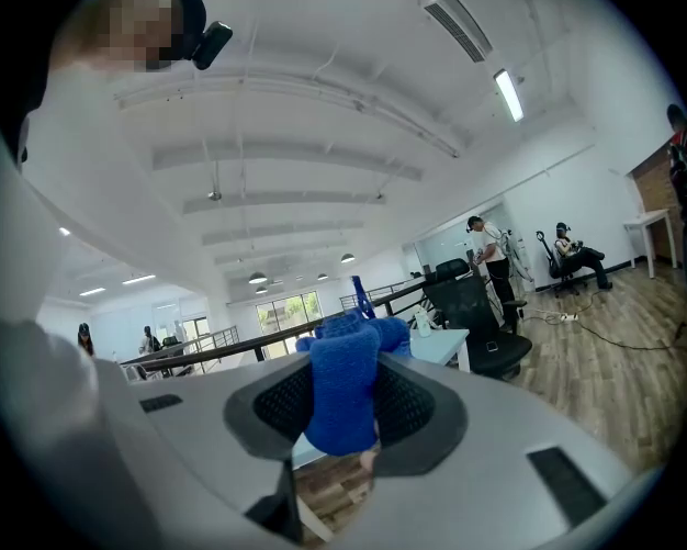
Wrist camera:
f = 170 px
Please report the distance between the lens and the point at column 255, row 163. A rough figure will do. Don't use digits.

eight feet

When you look at this photo, can you tell me which of the two, the point at column 459, row 359 or the point at column 481, row 309, is positioned farther away from the camera that took it?

the point at column 481, row 309

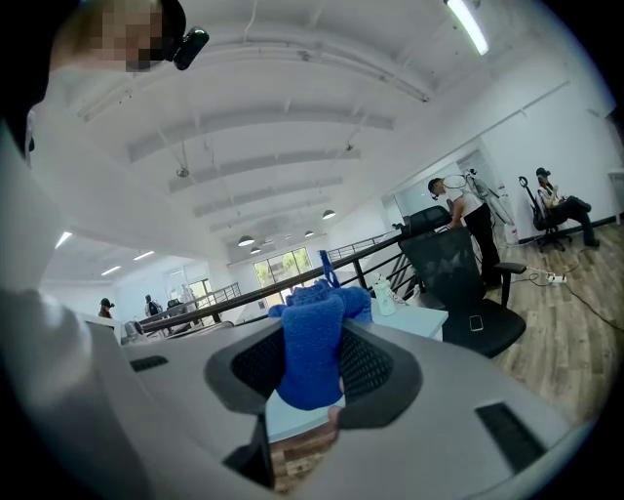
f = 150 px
Please report the distance between the lens and the point at column 332, row 189. A rough figure will do. Don't use digits.

nineteen feet

When you look at this photo, can you tell me which of the two, the point at column 378, row 302 or the point at column 441, row 323, is positioned farther away from the camera that took it?

the point at column 378, row 302

